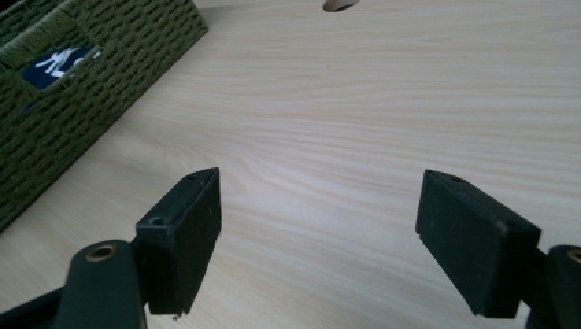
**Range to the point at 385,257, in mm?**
167 mm

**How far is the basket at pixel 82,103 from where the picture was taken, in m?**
0.344 m

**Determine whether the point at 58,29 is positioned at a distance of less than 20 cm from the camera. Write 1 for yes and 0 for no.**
0

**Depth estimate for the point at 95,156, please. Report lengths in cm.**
34.5 cm

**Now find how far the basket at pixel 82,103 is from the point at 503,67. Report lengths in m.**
0.419 m

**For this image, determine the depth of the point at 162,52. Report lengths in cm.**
40.8 cm

